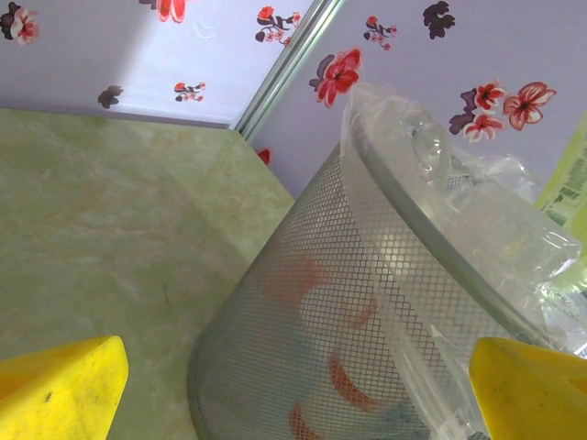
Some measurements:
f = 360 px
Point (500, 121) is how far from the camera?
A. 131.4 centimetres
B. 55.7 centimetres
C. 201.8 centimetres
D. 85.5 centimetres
B
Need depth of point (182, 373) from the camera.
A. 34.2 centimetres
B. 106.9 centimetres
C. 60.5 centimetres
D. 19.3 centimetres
A
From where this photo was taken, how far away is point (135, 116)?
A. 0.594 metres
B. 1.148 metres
A
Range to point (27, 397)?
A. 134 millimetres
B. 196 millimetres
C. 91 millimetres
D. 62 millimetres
D
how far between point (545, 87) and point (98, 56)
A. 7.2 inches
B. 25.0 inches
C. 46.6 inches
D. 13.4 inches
B
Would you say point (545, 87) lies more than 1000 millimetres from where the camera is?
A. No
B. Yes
A
